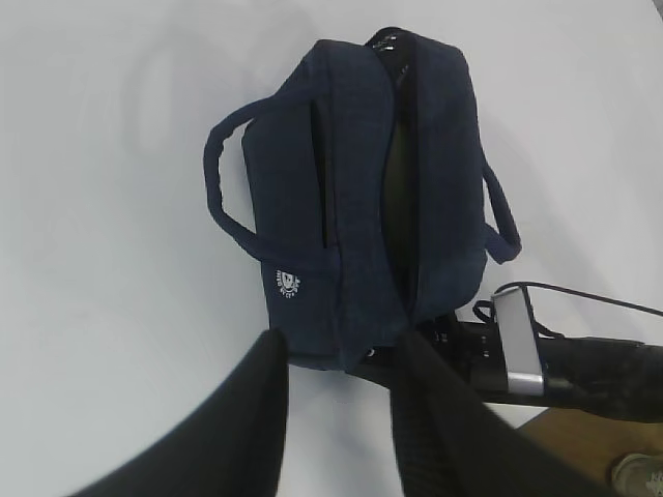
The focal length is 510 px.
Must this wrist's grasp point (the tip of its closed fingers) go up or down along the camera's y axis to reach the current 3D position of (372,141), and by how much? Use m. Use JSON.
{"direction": "up", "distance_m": 0.084}

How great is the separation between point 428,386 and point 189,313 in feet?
1.04

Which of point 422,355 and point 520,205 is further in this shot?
point 520,205

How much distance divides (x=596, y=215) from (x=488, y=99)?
175mm

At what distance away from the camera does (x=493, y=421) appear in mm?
81

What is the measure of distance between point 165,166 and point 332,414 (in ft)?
0.79

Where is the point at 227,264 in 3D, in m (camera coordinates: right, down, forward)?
(-0.082, 0.026, 0.399)

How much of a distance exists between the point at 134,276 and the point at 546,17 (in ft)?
1.71

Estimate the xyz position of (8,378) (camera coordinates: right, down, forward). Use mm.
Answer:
(-208, 95, 332)

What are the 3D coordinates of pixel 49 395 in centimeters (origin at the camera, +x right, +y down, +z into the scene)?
(-18.5, 10.7, 33.8)

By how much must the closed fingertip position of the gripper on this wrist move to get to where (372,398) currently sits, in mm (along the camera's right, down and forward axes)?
(32, 106, 314)

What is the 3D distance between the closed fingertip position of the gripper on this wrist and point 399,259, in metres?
0.16

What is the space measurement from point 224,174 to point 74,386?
0.609 ft

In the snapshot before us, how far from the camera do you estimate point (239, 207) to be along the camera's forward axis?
412mm

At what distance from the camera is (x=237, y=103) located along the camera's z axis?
0.43m

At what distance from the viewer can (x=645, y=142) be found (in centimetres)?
60.8

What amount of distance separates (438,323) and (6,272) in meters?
0.29

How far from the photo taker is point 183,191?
399 millimetres

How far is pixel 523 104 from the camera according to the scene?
54.9 centimetres

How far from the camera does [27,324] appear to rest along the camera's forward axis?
1.124 feet

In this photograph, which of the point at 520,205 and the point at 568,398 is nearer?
the point at 568,398

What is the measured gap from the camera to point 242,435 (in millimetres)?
75

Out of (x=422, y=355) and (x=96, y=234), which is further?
(x=96, y=234)

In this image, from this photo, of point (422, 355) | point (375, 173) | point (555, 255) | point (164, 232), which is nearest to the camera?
point (422, 355)

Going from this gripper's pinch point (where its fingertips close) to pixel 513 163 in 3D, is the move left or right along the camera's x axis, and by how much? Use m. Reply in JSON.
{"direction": "right", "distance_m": 0.185}

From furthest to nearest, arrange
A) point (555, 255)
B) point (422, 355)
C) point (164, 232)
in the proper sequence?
point (555, 255) → point (164, 232) → point (422, 355)

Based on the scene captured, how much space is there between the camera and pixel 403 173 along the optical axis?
281 mm
